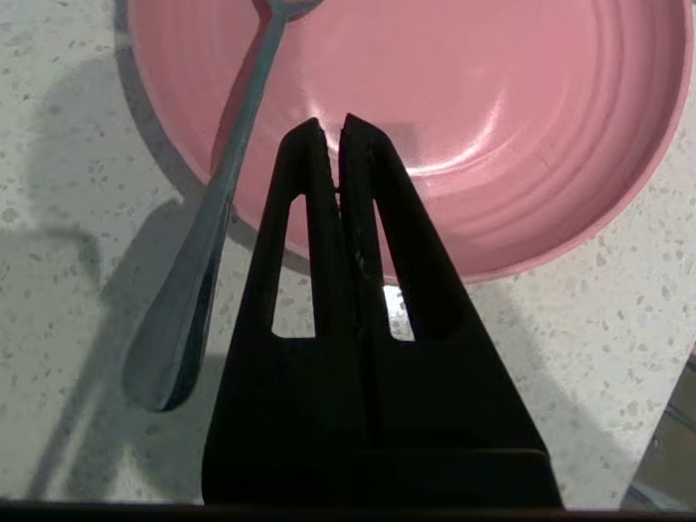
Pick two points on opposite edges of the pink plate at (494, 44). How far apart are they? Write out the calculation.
Physical size ~ 17.9 cm
Endpoints: (132, 44), (692, 44)
Apparent size = 692 - 132 = 560 px
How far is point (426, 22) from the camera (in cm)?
22.6
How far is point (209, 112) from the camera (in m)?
0.202
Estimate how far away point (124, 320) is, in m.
0.208
